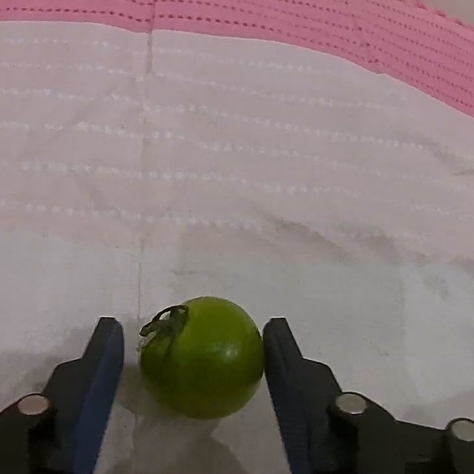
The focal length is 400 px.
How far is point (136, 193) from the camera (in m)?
0.155
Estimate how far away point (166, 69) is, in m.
0.189
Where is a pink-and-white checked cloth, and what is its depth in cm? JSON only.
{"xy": [262, 148], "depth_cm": 17.6}
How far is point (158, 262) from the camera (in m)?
0.144
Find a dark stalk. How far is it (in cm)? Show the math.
Pixel: (171, 320)
Endpoints: (157, 339), (180, 305)
Span in pixels = √((180 - 157)² + (339 - 305)²) = 41 px
Actual span ≈ 1.1 cm
Distance = focal length × actual span / span in pixels = 400 × 1.1 / 41 = 10.7 cm
